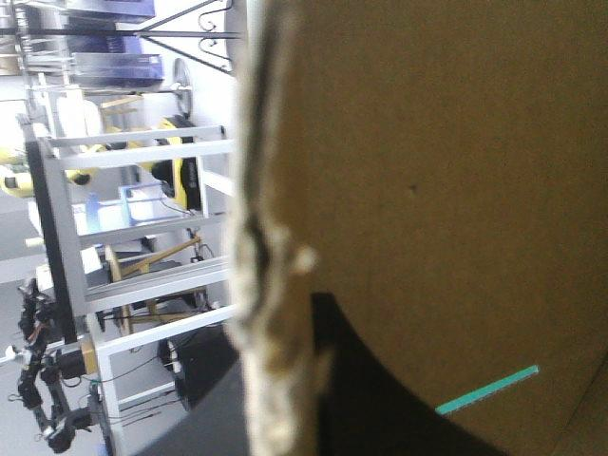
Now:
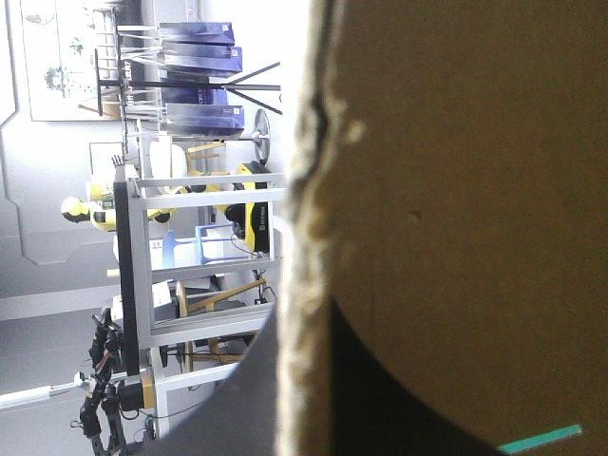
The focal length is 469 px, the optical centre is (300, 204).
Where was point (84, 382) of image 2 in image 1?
[17, 355]
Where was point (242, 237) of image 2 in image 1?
[172, 195]
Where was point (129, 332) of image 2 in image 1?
[61, 301]
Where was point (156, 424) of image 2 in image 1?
[101, 388]
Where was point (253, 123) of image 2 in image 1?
[172, 74]
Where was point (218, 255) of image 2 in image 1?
[148, 215]
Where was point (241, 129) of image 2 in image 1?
[161, 80]
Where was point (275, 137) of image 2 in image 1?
[199, 88]
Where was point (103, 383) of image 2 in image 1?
[38, 354]
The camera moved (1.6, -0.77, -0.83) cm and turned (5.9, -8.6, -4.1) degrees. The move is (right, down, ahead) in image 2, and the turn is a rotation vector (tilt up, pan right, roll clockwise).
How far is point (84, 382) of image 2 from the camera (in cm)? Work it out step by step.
In image 1: (17, 355)
Lens distortion: small
Corrected for the turn = (17, 355) rotated by (-5.9, 8.6, 4.1) degrees = (87, 379)
Shift in x = 87 - 84 = 3 px, too small to triangulate
Depth by eye ≈ 174.7 cm
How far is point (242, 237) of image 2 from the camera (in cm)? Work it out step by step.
In image 1: (172, 195)
Lens distortion: small
Corrected for the turn = (172, 195) rotated by (-5.9, 8.6, 4.1) degrees = (244, 237)
Shift in x = 244 - 242 = 2 px, too small to triangulate
Depth by eye ≈ 370.7 cm
